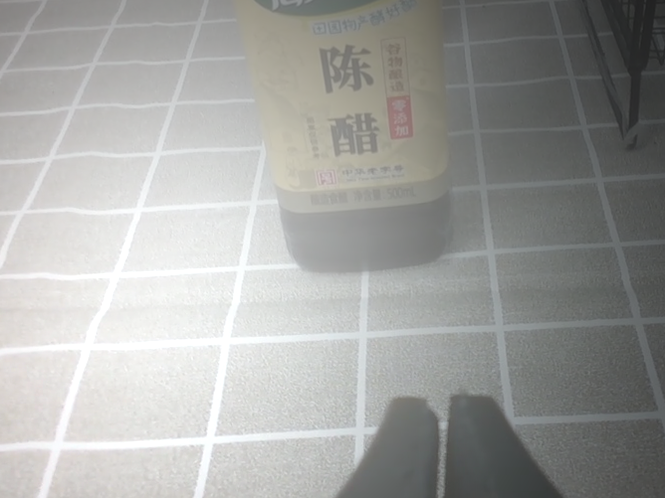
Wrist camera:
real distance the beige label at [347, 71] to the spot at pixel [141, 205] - 13.9 cm.
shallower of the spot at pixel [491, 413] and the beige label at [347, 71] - The spot at pixel [491, 413].
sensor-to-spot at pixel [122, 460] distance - 28.8 cm.
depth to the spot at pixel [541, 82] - 42.0 cm.
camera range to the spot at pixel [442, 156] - 30.7 cm.
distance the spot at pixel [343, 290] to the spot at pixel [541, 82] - 16.1 cm.
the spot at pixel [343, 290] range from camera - 33.1 cm.
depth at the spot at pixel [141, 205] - 38.5 cm.
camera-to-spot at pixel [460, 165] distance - 37.8 cm.
